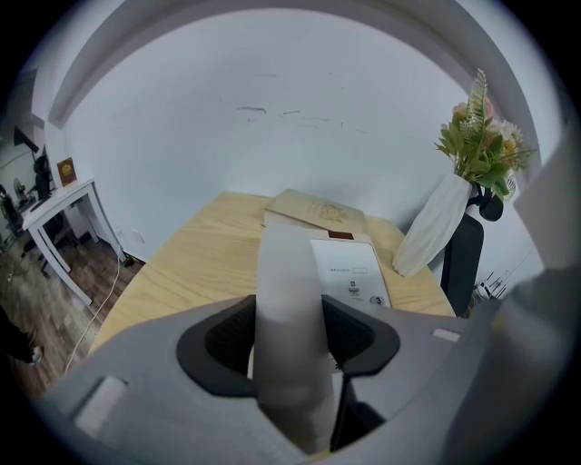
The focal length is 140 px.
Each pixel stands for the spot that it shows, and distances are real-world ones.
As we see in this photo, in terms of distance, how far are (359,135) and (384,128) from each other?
3.17 inches

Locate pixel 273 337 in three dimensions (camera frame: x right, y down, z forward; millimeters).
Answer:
(-11, 73, 79)

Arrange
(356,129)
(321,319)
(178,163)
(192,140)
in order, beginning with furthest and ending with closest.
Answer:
(178,163), (192,140), (356,129), (321,319)

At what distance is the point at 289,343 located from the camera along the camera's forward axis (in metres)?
0.077

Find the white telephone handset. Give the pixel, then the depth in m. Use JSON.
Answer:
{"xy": [289, 264], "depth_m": 0.113}

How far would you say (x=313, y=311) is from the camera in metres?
0.092

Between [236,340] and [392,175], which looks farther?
[392,175]

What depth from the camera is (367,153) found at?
1.105 feet

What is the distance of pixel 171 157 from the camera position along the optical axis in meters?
0.369

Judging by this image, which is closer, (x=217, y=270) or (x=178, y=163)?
(x=217, y=270)

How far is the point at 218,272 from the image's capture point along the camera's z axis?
0.195 m

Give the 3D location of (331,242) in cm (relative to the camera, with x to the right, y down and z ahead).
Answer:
(5.6, 1.6, 18.3)

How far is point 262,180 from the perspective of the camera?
16.22 inches

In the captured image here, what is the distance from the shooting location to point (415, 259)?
204 millimetres

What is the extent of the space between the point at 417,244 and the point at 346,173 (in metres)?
0.275

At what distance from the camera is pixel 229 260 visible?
0.219 m

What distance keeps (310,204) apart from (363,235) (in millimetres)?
158

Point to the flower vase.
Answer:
(437, 231)

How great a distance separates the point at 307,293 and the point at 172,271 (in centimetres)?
21.8

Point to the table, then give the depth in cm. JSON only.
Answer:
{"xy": [182, 272], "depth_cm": 18.0}
